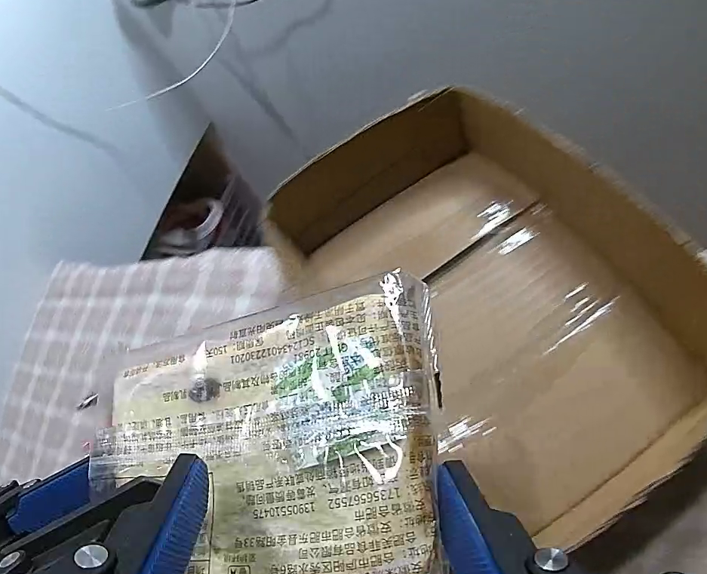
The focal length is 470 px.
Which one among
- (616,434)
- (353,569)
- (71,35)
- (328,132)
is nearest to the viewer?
(353,569)

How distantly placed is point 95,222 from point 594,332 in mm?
588

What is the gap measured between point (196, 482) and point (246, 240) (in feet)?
2.802

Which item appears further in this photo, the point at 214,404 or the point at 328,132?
the point at 328,132

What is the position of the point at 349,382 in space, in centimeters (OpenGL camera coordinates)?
(-0.1, -2.6, -12.3)

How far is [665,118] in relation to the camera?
525 mm

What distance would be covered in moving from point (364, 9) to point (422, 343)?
551 millimetres

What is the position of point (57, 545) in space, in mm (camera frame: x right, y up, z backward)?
(-80, -68, -93)

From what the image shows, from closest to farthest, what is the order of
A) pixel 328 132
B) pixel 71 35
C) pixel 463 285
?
pixel 463 285 → pixel 71 35 → pixel 328 132

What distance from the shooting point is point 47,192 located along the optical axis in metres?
0.479

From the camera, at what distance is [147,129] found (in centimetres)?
63.5

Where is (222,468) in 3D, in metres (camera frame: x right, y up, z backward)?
(-0.037, -0.051, -0.120)

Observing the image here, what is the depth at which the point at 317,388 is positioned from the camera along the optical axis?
0.405 feet

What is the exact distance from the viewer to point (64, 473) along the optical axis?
0.456 ft

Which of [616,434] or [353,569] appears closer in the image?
[353,569]

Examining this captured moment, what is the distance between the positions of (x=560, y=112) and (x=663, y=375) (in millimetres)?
501

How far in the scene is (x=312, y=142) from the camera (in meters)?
0.774

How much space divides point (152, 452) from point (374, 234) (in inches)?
8.93

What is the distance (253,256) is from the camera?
36.7 cm

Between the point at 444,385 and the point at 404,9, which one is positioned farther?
the point at 404,9

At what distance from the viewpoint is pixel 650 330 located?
224 mm

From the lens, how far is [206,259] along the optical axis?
381 mm

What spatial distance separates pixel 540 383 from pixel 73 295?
0.446m
